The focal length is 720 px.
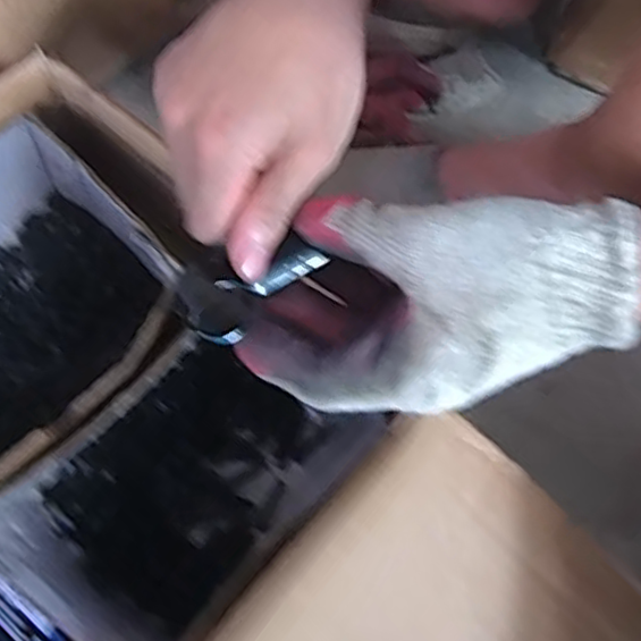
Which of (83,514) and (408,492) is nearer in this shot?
(408,492)

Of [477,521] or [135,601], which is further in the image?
[135,601]

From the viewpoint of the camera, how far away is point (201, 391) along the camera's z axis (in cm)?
46.7

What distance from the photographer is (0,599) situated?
0.405m

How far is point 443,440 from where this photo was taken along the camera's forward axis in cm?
35.8

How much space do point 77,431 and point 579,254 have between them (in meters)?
0.254

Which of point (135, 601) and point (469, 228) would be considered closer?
point (469, 228)

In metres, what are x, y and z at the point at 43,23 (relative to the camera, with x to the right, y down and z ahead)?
(-0.185, -0.198, 0.448)

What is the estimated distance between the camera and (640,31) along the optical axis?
506 mm

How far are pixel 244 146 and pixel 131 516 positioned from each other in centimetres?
26.2

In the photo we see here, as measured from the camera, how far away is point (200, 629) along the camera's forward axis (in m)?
0.426

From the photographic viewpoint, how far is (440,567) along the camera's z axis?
0.342 meters

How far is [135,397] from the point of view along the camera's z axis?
376 millimetres

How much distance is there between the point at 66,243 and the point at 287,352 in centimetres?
23.5

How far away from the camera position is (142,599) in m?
0.434

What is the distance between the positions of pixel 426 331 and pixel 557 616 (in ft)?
0.515

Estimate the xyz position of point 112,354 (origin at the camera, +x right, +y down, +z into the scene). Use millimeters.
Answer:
(-127, 20, 437)

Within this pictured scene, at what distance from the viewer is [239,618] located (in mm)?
342

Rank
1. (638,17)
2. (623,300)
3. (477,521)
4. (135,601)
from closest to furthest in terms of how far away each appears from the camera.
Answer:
(623,300) < (477,521) < (135,601) < (638,17)

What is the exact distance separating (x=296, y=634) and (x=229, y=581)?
11.7 centimetres

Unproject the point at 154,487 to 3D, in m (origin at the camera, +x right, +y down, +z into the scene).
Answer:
(-0.102, 0.100, 0.452)

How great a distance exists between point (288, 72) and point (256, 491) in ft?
0.884

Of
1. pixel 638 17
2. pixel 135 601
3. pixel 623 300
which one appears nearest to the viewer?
pixel 623 300
